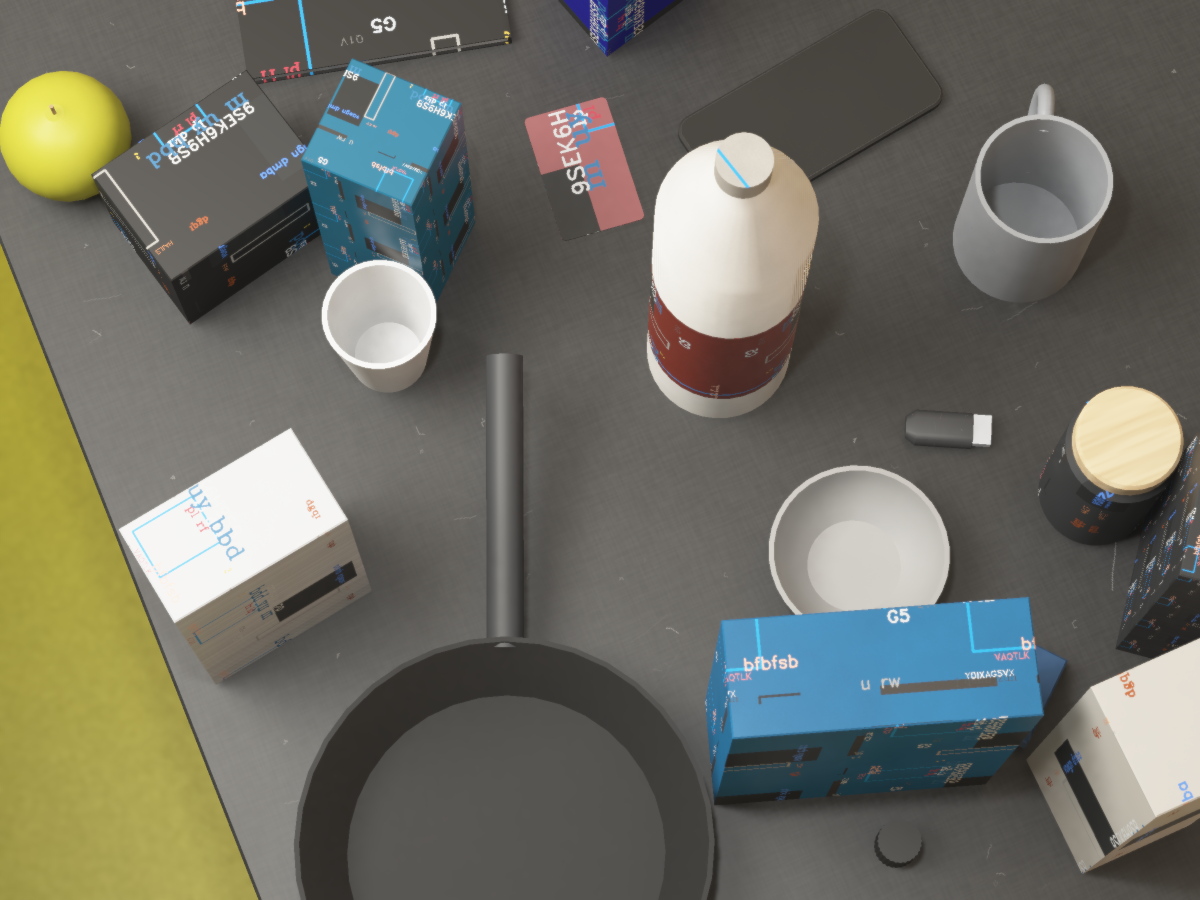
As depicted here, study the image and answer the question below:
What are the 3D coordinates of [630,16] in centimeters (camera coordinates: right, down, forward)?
(1.9, -27.1, 173.4)

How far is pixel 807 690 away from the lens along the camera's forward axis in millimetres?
1426

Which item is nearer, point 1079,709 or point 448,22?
point 1079,709

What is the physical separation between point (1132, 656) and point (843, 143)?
1.200 feet

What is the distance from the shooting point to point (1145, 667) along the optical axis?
143.0 centimetres

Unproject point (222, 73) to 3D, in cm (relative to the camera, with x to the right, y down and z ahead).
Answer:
(-24.0, -23.9, 176.1)

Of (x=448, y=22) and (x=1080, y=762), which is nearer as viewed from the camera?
(x=1080, y=762)

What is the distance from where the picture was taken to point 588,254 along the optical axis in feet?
5.670

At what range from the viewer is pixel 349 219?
5.268 ft

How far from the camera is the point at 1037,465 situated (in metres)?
1.691

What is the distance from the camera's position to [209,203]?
165.0 centimetres

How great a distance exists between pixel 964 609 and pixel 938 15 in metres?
0.493

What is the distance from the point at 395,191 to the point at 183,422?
0.248m

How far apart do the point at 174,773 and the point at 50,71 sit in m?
0.956

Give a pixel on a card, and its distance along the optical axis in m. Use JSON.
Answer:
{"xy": [584, 169], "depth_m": 1.743}

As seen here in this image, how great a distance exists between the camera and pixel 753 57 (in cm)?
176.5

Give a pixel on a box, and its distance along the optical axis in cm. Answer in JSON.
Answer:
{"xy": [870, 699], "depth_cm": 142.5}

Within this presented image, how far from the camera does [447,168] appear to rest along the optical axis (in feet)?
5.207

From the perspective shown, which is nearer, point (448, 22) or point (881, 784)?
point (881, 784)
